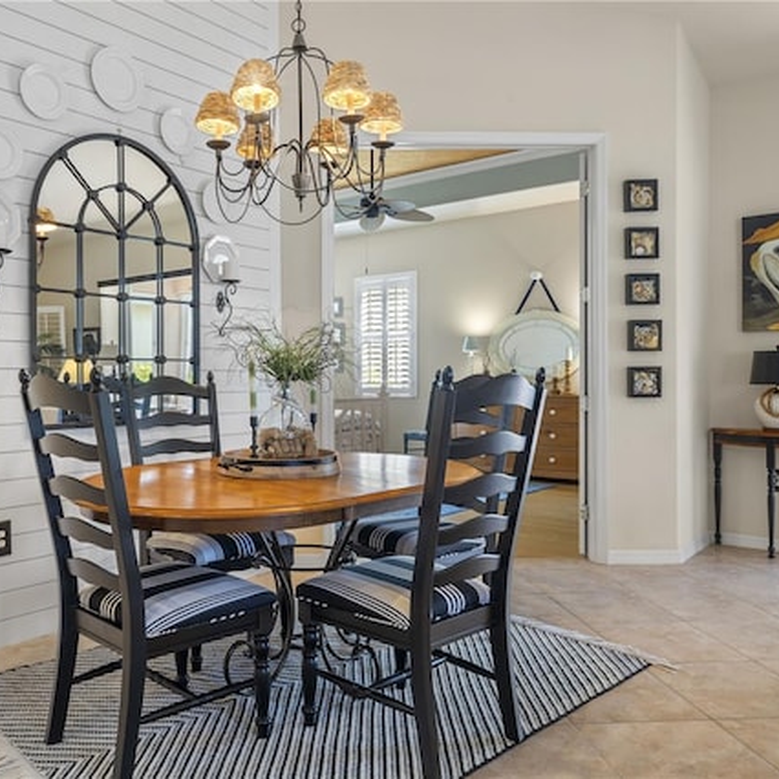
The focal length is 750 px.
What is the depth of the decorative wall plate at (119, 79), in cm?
320.9
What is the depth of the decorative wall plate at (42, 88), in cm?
295.7
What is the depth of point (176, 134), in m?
3.42
